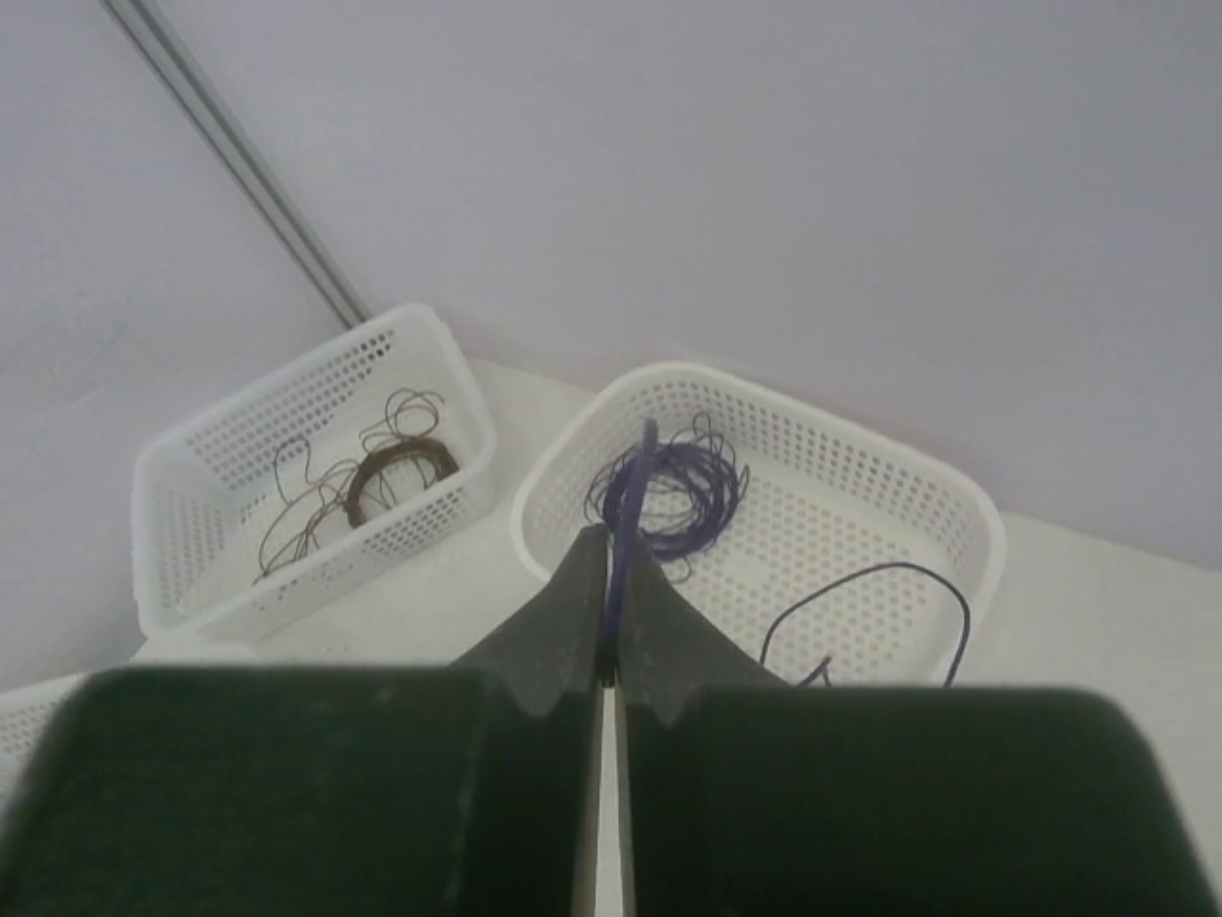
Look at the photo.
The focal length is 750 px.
how long is the white basket at (205, 505)
A) 13.9 in
B) 28.6 in
Answer: A
